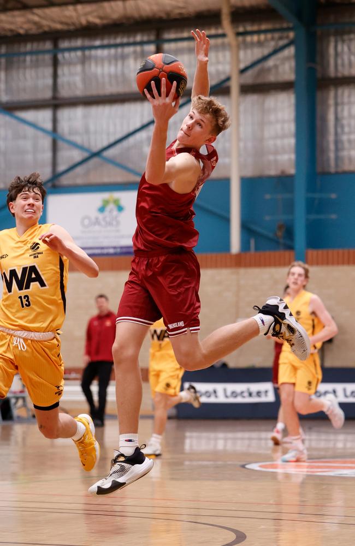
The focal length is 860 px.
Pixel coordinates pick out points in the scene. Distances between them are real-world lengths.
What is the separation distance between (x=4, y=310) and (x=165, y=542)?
2182 millimetres

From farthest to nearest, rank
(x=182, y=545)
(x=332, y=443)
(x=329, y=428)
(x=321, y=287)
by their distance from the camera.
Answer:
(x=321, y=287), (x=329, y=428), (x=332, y=443), (x=182, y=545)

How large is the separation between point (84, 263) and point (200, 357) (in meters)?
1.04

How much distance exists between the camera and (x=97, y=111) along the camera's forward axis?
71.3ft

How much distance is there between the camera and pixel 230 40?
19.6m

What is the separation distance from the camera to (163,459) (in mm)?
9289

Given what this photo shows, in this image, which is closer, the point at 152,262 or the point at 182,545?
the point at 182,545

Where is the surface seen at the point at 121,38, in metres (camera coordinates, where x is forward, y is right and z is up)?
(21.75, -1.42, 5.96)

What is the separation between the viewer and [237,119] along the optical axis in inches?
764

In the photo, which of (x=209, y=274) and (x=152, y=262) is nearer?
(x=152, y=262)

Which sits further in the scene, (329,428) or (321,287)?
(321,287)

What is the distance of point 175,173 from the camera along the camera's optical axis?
5.12 metres

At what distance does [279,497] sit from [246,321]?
1362 millimetres

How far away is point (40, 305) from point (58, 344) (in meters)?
0.33

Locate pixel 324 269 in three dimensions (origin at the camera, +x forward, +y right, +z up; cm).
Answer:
(1902, 326, 8)

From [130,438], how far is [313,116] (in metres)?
15.4

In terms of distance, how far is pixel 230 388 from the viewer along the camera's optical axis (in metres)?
16.6

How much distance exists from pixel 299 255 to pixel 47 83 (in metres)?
8.21

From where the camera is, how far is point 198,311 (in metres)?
5.65

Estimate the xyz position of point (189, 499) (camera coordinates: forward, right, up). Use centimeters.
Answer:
(622, 9, -165)

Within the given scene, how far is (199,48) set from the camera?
20.4 feet

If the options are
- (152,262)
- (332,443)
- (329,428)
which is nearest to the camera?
(152,262)

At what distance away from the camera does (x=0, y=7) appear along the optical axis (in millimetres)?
21297
